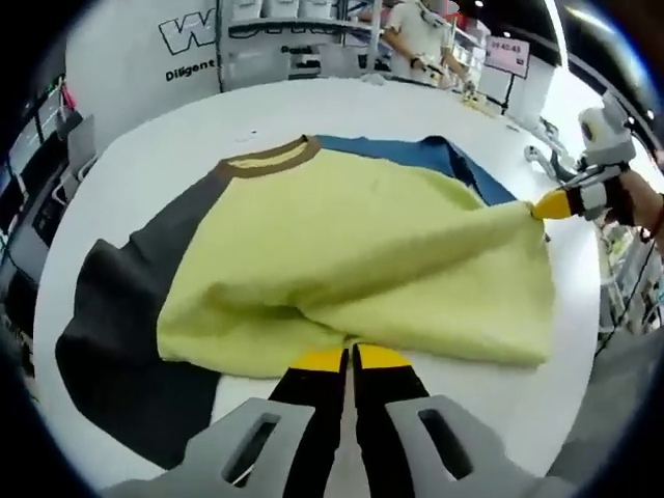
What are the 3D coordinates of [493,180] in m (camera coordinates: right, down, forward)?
(0.240, -0.106, 0.264)

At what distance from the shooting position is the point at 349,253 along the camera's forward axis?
0.122 m

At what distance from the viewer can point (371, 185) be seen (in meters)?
0.222

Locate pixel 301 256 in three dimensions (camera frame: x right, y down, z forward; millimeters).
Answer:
(-26, 6, 158)

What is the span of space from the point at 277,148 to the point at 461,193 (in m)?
0.235

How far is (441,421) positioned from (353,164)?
25.1cm

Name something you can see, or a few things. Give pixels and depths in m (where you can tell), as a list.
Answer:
- person (415, 31)
- white table (156, 156)
- brown collar (272, 158): 0.242 m
- dark grey sleeve (114, 312)
- raglan shirt (353, 249)

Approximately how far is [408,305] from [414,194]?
0.450 feet

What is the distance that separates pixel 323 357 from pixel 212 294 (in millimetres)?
76

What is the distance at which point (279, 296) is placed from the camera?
119mm

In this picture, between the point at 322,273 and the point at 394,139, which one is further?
the point at 394,139

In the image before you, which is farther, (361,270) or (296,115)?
(296,115)

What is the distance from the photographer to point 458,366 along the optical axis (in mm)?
116

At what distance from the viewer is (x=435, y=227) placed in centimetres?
12.8

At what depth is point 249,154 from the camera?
246mm

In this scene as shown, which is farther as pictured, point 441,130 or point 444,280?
point 441,130

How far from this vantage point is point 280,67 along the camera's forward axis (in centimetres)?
124.7

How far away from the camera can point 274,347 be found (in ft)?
0.380
